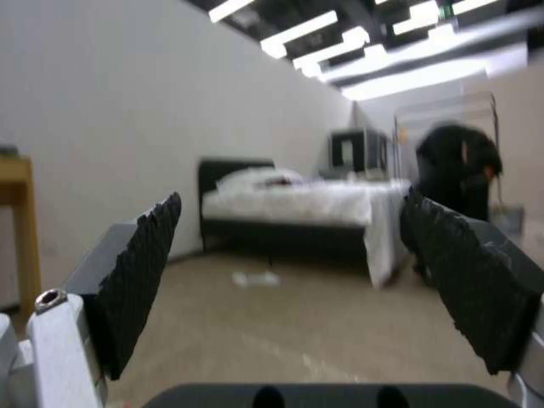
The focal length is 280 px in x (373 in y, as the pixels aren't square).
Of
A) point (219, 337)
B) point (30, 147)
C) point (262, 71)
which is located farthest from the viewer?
point (262, 71)

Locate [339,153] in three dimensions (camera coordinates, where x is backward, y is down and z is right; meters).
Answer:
(-5.602, -0.782, 1.374)

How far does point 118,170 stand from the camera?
249.2 centimetres

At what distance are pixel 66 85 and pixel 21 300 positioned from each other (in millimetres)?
1229

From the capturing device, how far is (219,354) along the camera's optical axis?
1.323m

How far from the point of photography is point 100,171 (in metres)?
2.379

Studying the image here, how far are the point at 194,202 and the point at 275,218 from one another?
1132 mm

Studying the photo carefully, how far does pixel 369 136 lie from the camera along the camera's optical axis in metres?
5.431

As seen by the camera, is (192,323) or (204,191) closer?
(192,323)

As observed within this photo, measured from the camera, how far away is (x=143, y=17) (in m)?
2.684

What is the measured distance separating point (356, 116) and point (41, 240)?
237.06 inches

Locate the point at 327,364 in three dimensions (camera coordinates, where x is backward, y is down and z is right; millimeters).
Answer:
(-1209, 521, 243)

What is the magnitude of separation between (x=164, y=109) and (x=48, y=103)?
971mm

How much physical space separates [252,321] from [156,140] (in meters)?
1.841

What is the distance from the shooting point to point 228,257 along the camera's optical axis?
118.85 inches

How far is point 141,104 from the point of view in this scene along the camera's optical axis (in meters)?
2.662

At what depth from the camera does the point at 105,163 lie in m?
2.410

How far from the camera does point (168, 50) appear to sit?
113.59 inches

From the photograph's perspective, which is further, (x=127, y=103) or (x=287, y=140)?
(x=287, y=140)

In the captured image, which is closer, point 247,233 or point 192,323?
point 192,323

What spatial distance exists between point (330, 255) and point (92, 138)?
6.900 feet

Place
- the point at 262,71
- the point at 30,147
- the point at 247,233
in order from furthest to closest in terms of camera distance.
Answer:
the point at 262,71 → the point at 247,233 → the point at 30,147

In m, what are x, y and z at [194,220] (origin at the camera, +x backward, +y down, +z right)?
(-3.135, 0.132, -0.870)
